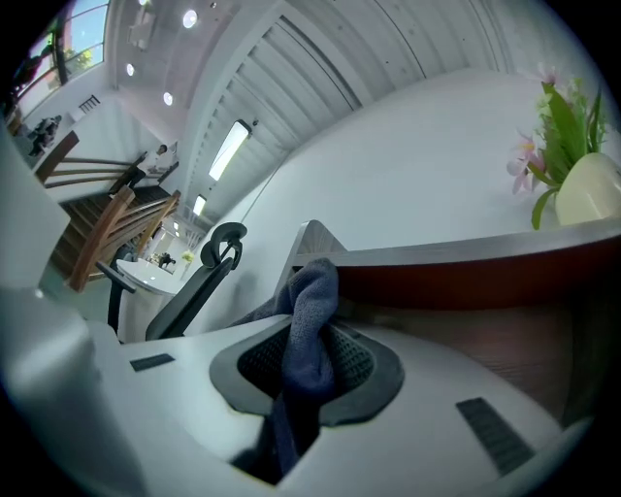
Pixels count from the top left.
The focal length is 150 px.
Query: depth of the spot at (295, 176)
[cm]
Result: 81.5 cm
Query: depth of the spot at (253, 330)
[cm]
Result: 7.4 cm
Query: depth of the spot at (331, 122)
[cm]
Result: 125.2 cm
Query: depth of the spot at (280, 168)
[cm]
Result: 133.5 cm
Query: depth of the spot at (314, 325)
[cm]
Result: 8.3 cm
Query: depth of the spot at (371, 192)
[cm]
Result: 31.6 cm
